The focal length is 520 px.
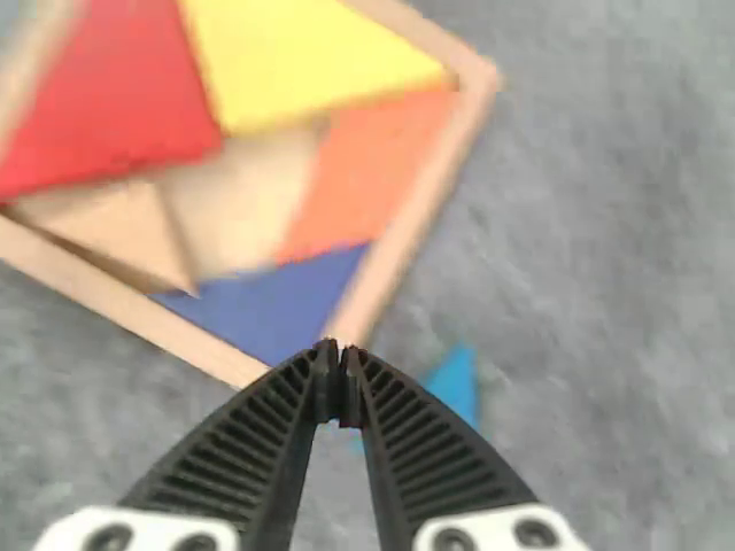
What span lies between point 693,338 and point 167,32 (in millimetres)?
197

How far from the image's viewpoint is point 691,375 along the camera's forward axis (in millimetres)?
179

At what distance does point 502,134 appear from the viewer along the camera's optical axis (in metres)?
0.174

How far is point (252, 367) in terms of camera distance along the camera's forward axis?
6.36 inches

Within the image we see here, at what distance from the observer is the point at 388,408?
105 millimetres

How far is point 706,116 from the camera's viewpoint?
0.592 feet

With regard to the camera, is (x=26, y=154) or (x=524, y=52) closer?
(x=26, y=154)

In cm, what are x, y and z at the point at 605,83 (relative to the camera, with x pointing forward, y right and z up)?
(17.7, 8.2, 6.3)

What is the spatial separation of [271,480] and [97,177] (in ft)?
0.369

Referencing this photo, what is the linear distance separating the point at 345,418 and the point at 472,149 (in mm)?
99

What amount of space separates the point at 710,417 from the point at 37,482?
0.721ft

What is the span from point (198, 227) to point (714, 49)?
185 mm

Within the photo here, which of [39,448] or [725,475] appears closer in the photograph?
[39,448]

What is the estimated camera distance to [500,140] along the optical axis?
173 millimetres

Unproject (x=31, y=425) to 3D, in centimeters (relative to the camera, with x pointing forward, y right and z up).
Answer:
(15.8, -10.0, -4.7)

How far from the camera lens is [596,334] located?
176mm

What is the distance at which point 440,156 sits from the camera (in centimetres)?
16.5

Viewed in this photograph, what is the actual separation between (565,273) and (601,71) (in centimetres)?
6.9

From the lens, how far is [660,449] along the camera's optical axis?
7.00 inches

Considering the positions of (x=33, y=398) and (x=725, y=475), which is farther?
(x=725, y=475)

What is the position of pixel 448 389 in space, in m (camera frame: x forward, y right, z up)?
(0.163, 0.027, -0.038)
